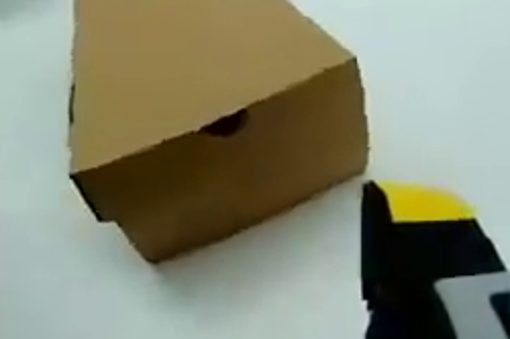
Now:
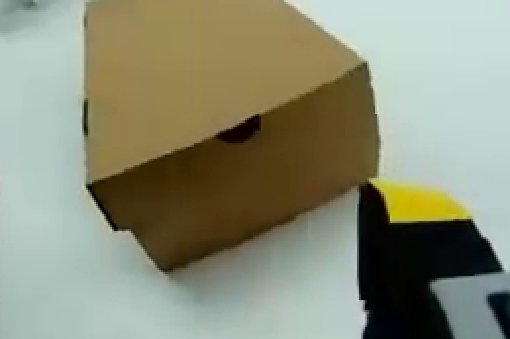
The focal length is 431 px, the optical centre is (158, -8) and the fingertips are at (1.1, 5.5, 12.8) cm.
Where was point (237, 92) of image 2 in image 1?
[224, 83]
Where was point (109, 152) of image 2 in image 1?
[94, 142]
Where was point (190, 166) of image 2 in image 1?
[176, 159]
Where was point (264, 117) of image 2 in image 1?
[250, 111]
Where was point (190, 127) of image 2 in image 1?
[177, 118]
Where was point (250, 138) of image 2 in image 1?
[237, 132]
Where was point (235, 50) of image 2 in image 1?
[223, 40]
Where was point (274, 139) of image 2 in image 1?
[261, 134]
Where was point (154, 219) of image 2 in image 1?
[140, 211]
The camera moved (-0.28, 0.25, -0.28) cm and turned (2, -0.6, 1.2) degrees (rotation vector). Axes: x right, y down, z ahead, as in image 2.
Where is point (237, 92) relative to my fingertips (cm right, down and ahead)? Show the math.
Same point in image 1: (224, 83)
Lens distortion: small
With the camera's turn undone = (224, 83) rotated by (-2, 0.6, -1.2) degrees = (231, 98)
Parallax in x = 231 - 237 = -6 px, too small to triangulate
Depth by eye: about 21.6 cm
Right of the camera: about 4.1 cm
Down from the camera: about 5.2 cm
From the fingertips = (right, down, depth) - fingertips = (4.1, 5.2, 21.6) - (1.1, 5.5, 12.8) = (3.0, -0.3, 8.8) cm
Is that point where the fingertips would close? no
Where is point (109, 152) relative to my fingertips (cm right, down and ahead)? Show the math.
Same point in image 1: (94, 142)
Lens distortion: small
With the camera's turn undone = (94, 142) rotated by (-2, 0.6, -1.2) degrees = (101, 160)
Parallax in x = 101 - 109 = -8 px, too small to triangulate
Depth by eye: about 20.6 cm
Right of the camera: about -2.5 cm
Down from the camera: about 8.1 cm
From the fingertips = (right, down, depth) - fingertips = (-2.5, 8.1, 20.6) - (1.1, 5.5, 12.8) = (-3.6, 2.6, 7.8) cm
Is that point where the fingertips would close? no
